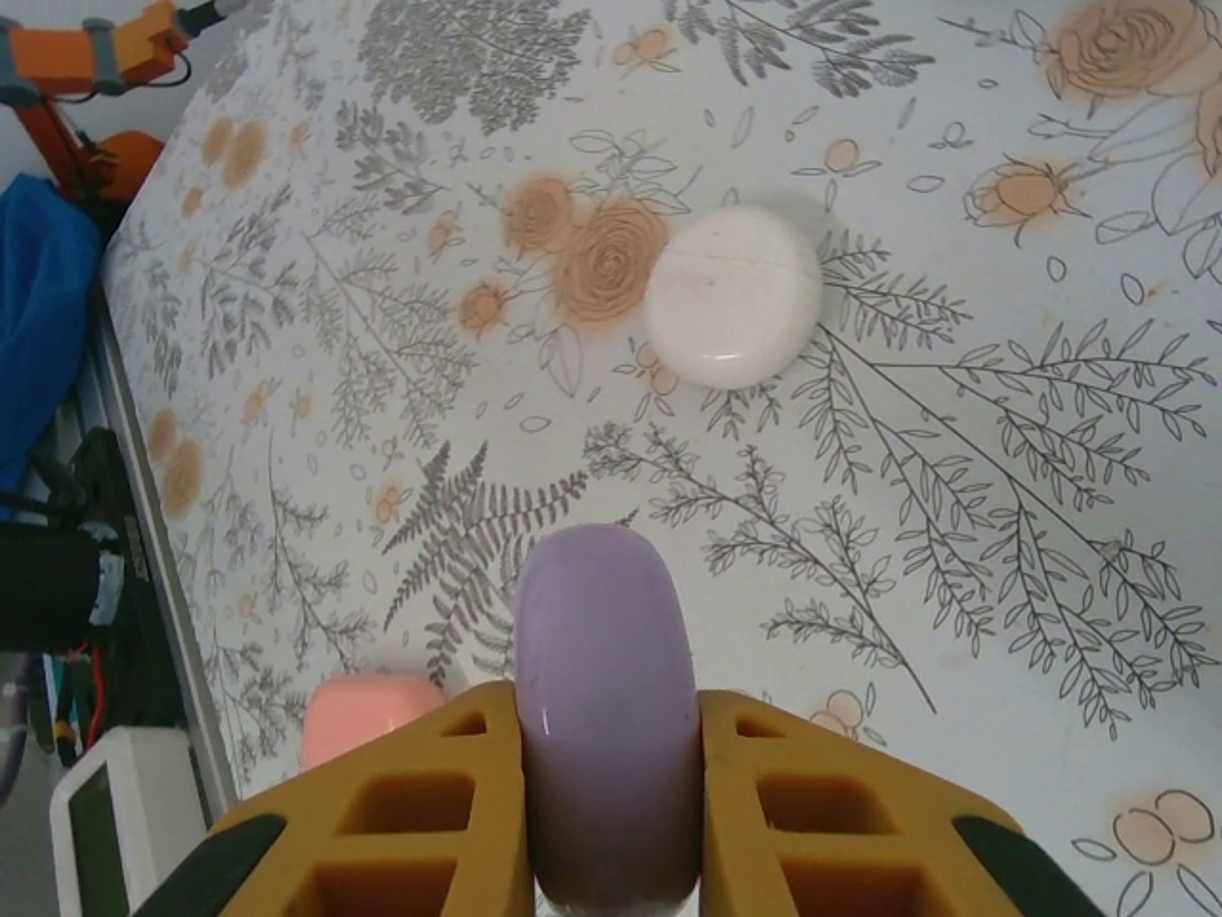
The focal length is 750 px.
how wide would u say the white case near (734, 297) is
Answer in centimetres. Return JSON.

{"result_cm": 5}

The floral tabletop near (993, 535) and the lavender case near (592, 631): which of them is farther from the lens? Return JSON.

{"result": "floral tabletop"}

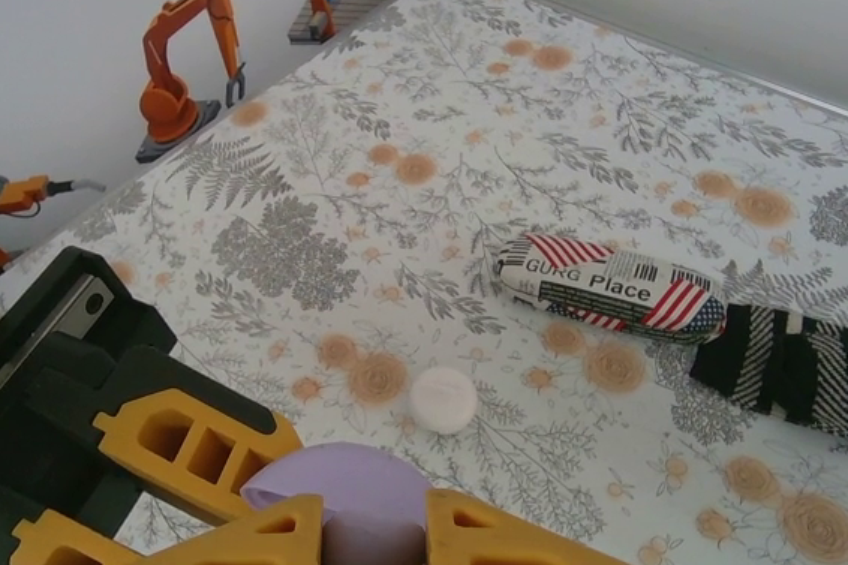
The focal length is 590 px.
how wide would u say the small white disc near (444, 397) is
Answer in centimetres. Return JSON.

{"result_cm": 5}

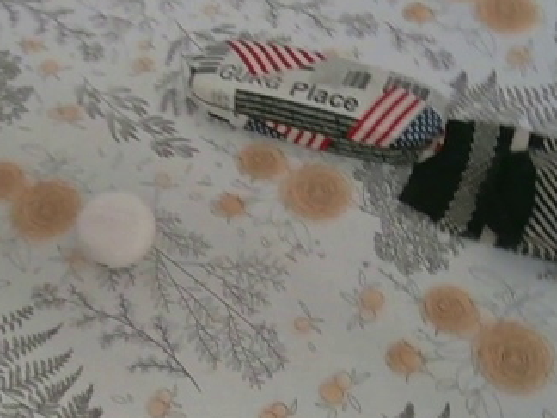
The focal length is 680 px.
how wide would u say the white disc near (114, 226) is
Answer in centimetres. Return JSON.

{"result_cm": 5}

